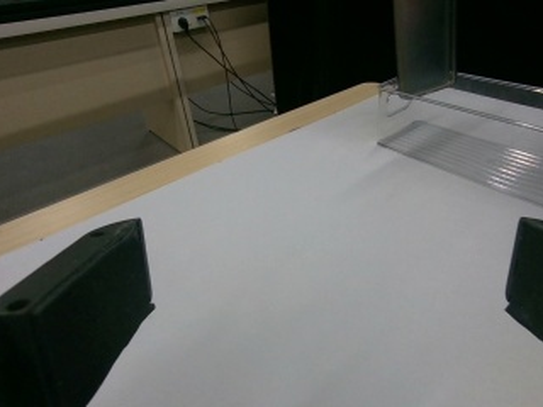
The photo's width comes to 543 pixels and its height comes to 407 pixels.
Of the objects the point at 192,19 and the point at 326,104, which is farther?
the point at 192,19

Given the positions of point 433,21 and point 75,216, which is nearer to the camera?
point 433,21

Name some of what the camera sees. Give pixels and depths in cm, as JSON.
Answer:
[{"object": "tray", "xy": [516, 170], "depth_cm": 37.2}]

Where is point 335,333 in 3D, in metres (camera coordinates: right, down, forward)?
(0.043, 0.088, 0.247)

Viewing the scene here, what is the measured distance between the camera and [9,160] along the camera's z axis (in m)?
2.085

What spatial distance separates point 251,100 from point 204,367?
75.92 inches

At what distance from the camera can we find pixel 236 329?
258 millimetres

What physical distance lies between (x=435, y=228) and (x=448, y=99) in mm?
202

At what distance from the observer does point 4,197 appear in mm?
1772

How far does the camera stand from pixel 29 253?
350 millimetres

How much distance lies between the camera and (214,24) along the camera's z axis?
163.7 centimetres

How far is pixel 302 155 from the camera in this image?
1.497 feet

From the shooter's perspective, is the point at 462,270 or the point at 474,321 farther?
the point at 462,270

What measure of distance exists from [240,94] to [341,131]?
5.442 feet

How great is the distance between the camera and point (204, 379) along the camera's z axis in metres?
0.231

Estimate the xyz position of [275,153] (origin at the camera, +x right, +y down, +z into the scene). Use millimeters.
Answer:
(6, -63, 469)

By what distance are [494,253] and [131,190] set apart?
0.399 m

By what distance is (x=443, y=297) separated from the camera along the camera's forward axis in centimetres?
26.0
